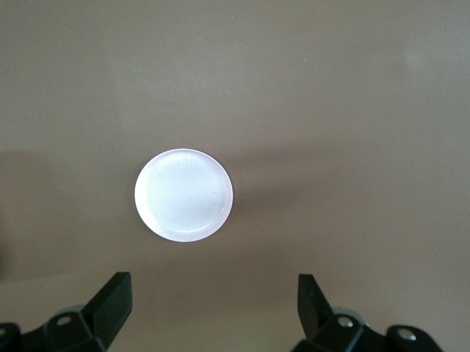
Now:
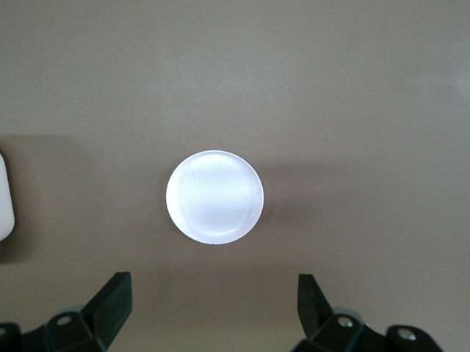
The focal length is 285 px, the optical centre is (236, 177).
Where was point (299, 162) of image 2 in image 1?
[264, 151]
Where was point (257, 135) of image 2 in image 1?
[219, 129]
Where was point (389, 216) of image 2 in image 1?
[357, 194]
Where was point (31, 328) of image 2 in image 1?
on the gripper
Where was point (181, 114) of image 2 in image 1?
[139, 116]
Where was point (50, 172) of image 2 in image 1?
[12, 189]
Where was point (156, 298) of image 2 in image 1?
[140, 301]
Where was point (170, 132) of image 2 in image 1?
[131, 135]
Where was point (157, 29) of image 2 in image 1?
[104, 32]
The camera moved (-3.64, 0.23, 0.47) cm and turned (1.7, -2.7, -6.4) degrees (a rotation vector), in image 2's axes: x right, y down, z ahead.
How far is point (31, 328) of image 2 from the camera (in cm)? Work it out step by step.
Same point in image 1: it moves with the camera, so can't triangulate
Estimated depth ≈ 60.7 cm
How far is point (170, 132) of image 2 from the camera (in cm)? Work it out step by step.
Same point in image 1: (131, 135)
Lens distortion: small
Without the rotation = (131, 135) rotated by (-1.7, 2.7, 6.4) degrees = (151, 134)
Parallax in x = 151 − 170 = -19 px
Pixels from centre = 151 − 236 = -85 px
Depth = (focal length × move right − pixels from centre × move ahead) ÷ parallax = (285 × (-3.64) − (-85) × 0.47) ÷ (-19) = (-1037.4 − (-39.95)) ÷ (-19) = -997.45 ÷ (-19) = 52.5 cm
